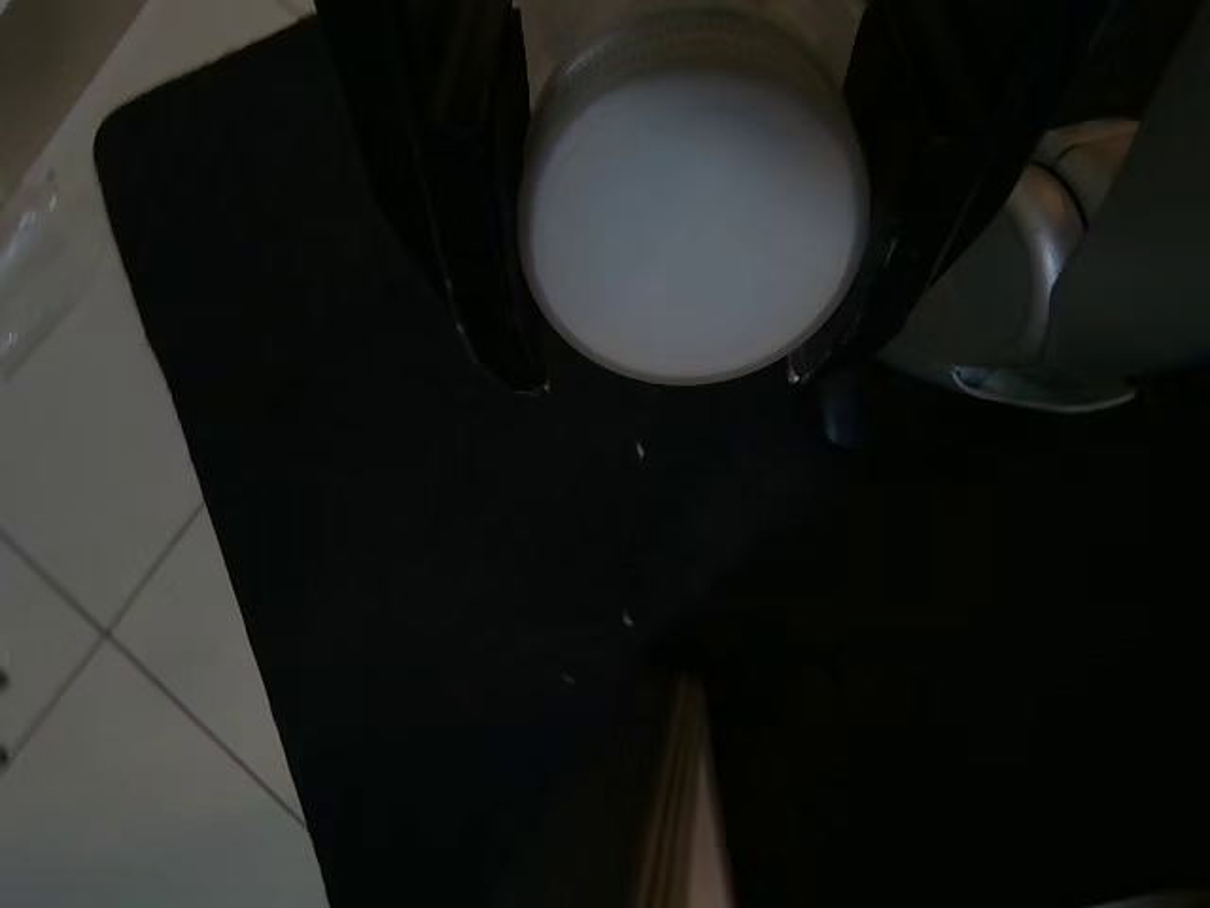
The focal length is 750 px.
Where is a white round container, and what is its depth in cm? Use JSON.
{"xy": [692, 218], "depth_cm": 7.5}
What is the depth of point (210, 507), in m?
0.653
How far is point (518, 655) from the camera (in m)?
0.591
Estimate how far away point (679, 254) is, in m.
0.077
